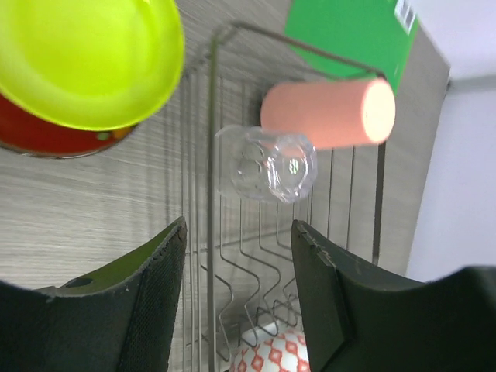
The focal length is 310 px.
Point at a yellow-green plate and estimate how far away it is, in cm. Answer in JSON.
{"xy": [88, 65], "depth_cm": 23.2}
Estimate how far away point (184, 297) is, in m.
0.35
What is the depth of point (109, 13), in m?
0.24
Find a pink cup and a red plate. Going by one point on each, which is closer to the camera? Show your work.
Pink cup: pixel (346, 112), depth ~ 28.4 cm
Red plate: pixel (25, 133), depth ~ 20.5 cm
Depths: 20.5 < 28.4
Closer: red plate
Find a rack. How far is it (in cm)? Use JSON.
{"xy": [238, 283], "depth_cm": 40.2}
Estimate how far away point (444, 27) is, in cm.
64.7
